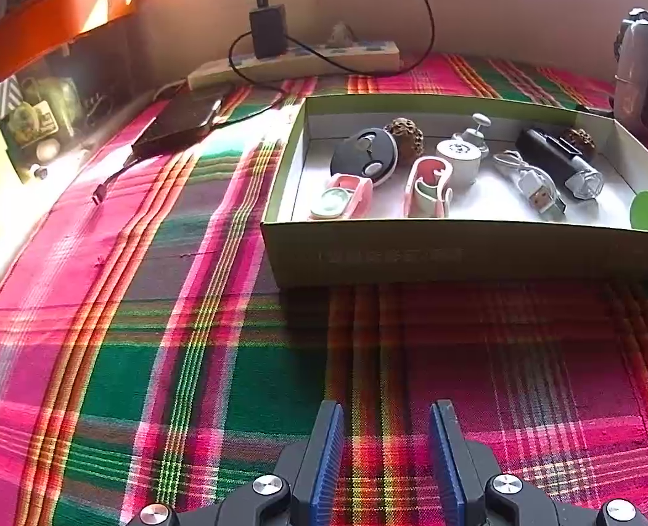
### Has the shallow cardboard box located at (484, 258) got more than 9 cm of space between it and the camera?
yes

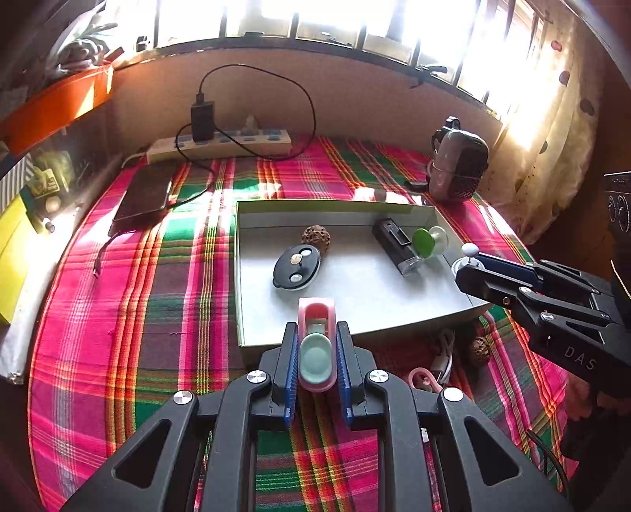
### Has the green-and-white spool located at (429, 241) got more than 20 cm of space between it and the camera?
yes

